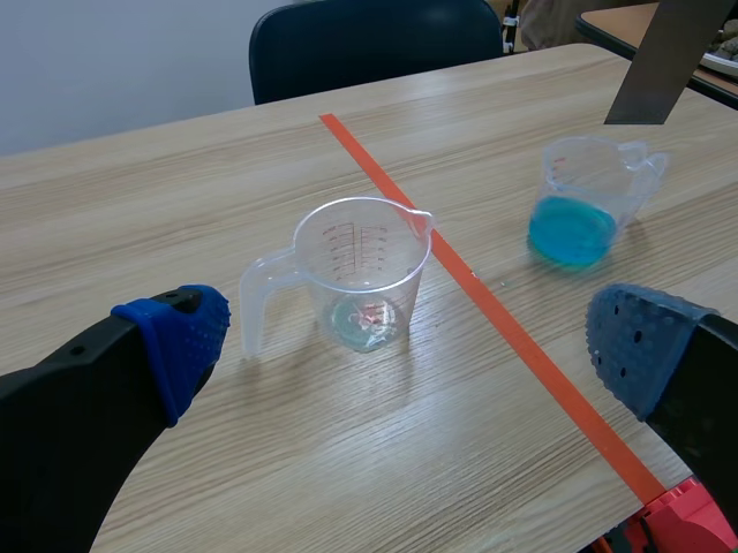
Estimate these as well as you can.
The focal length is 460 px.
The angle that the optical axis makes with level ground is 48 deg.
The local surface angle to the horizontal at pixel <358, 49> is 68 deg.
